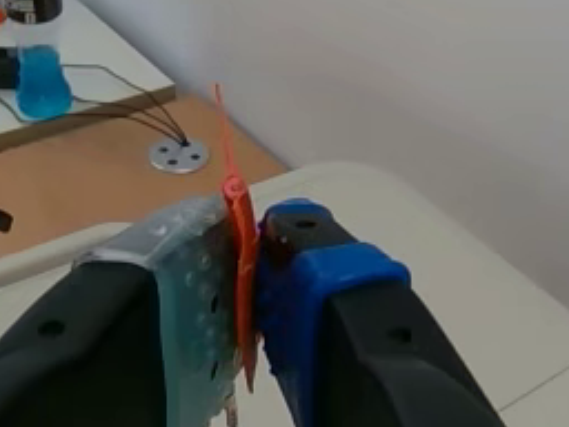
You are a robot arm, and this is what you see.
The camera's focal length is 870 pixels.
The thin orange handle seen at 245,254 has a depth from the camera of 12.4 cm.
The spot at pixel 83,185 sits 103.8 cm from the camera.
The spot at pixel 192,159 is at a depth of 109.0 cm.
